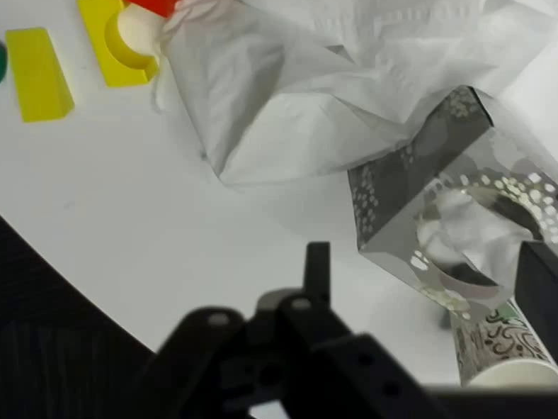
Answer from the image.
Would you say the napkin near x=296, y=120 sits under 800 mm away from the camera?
Yes.
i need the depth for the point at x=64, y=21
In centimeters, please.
The point at x=64, y=21 sits about 38.5 cm away.
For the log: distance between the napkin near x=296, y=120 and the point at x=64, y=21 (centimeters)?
Roughly 17.7 cm.
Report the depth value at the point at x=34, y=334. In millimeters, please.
About 1708 mm.
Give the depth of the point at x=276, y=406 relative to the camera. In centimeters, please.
62.0 cm from the camera.
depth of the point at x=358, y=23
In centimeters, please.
The point at x=358, y=23 sits about 32.8 cm away.
